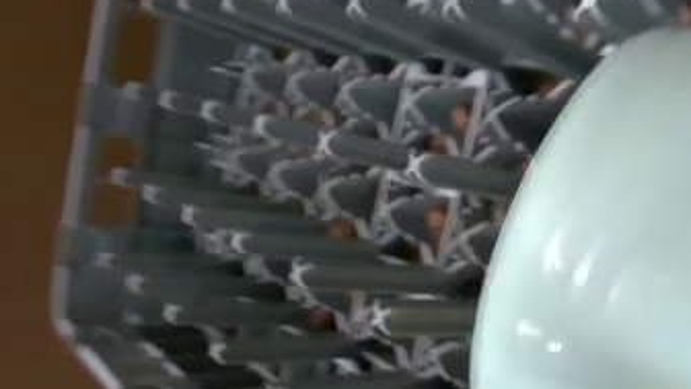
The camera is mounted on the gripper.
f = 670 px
1. What is the Euclidean distance between the mint green bowl seen at (683, 262) and the grey dishwasher rack seen at (293, 159)?
(A) 310 millimeters (B) 678 millimeters
A
2. Okay, how far behind the mint green bowl seen at (683, 262) does the point at (301, 334) sit?
(A) 275 millimeters (B) 578 millimeters
A
3. How much distance separates the camera from the point at (23, 373)?
(A) 342 millimeters (B) 621 millimeters
B
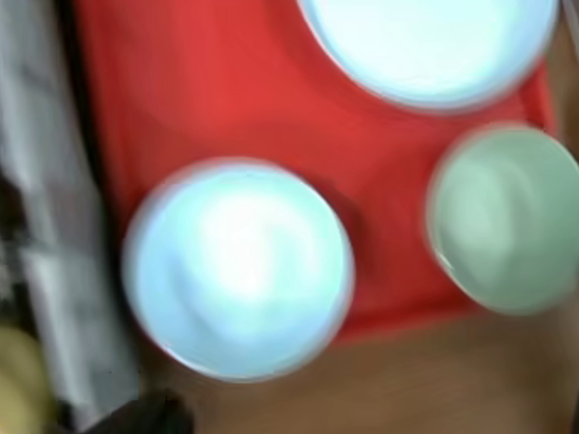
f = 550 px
4. What is the Euclidean distance between the pale blue bowl seen at (238, 267) and the point at (384, 377)?
(A) 68 millimeters (B) 125 millimeters
B
5. Okay, how far behind the point at (76, 68) does the point at (578, 83) sit?
(A) 160 millimeters (B) 55 millimeters (C) 94 millimeters
B
6. How much distance separates the camera from the mint bowl seen at (512, 218)?
(A) 597 millimeters (B) 1570 millimeters (C) 368 millimeters (D) 968 millimeters
C
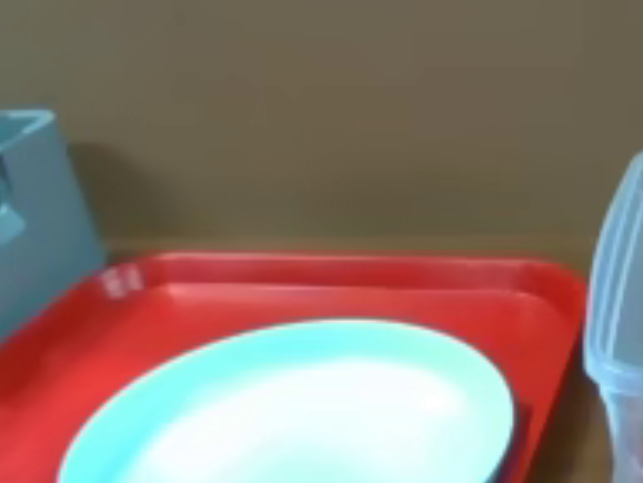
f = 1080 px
7. What is the Euclidean distance between the point at (164, 114) and the point at (464, 134)?
(A) 188 millimeters (B) 93 millimeters (C) 379 millimeters
A
8. Okay, how far behind the point at (358, 461) does the point at (631, 64) sit?
(A) 56 millimeters (B) 113 millimeters (C) 80 millimeters
B
9. How much distance separates the camera from the point at (151, 201)?
(A) 704 millimeters (B) 1041 millimeters
A
